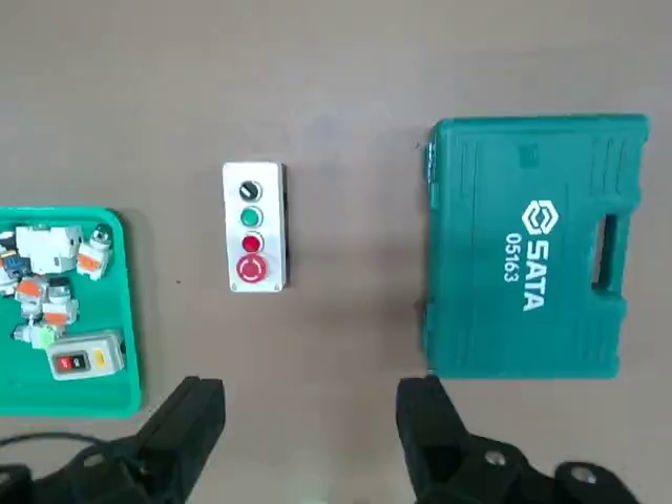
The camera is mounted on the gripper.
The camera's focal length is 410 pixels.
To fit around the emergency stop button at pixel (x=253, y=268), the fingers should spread 3.8 centimeters.
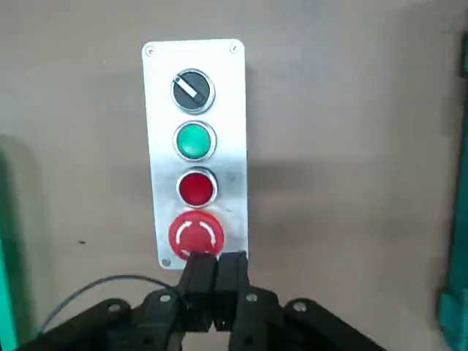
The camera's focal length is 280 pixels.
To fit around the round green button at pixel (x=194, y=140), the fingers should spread 2.3 centimeters.
